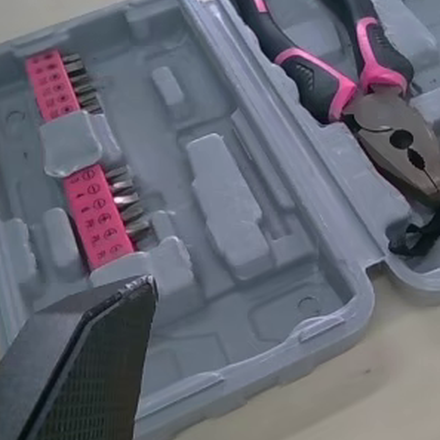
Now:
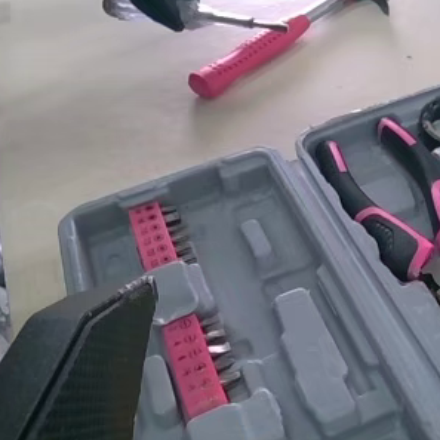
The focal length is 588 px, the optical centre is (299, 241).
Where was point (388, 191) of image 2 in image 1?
[313, 35]
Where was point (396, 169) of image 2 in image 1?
[322, 12]
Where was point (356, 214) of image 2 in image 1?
[275, 56]
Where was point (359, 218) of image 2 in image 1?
[278, 60]
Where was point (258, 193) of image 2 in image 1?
[172, 40]
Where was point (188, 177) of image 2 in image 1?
[91, 21]
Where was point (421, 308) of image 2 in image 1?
[341, 150]
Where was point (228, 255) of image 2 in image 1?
[138, 105]
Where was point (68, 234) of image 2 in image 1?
out of view
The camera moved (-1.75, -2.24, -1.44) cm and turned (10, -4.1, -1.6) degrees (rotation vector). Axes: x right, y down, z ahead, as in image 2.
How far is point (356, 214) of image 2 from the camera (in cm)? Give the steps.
In image 1: (275, 56)
Lens distortion: small
Corrected for the turn = (275, 56) rotated by (-10, 4.1, 1.6) degrees = (321, 164)
Disparity in y = 164 - 214 = -50 px
Pixels from centre = 164 - 241 = -77 px
Depth = (focal length · move down - pixels from centre · move ahead) / disparity = (588 · (-2.24) - (-77) · (-1.44)) / (-50) = (-1317.12 - 110.88) / (-50) = -1428 / (-50) = 28.6 cm
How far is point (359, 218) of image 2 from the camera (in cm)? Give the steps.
In image 1: (278, 60)
Lens distortion: small
Corrected for the turn = (278, 60) rotated by (-10, 4.1, 1.6) degrees = (324, 168)
Disparity in y = 168 - 218 = -50 px
Pixels from centre = 168 - 241 = -73 px
Depth = (focal length · move down - pixels from centre · move ahead) / disparity = (588 · (-2.24) - (-73) · (-1.44)) / (-50) = (-1317.12 - 105.12) / (-50) = -1422.24 / (-50) = 28.4 cm
